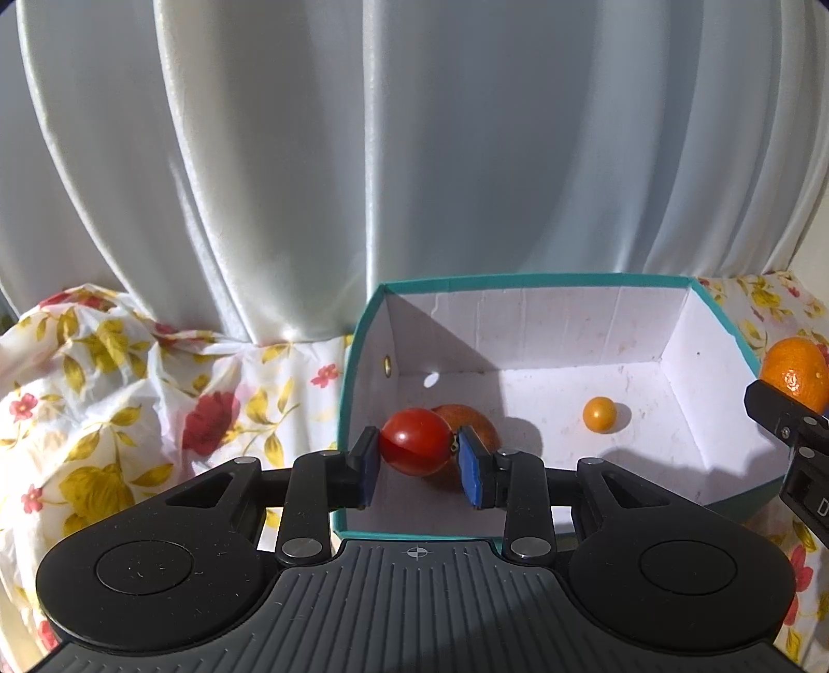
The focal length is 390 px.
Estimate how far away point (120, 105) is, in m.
0.22
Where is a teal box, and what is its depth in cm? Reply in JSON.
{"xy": [522, 349], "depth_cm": 34.8}
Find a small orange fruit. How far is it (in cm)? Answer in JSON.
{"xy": [600, 412], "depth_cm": 28.9}
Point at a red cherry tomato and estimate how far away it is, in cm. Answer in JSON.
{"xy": [415, 440], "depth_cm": 13.5}
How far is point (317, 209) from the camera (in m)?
0.32
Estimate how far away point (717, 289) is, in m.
0.43
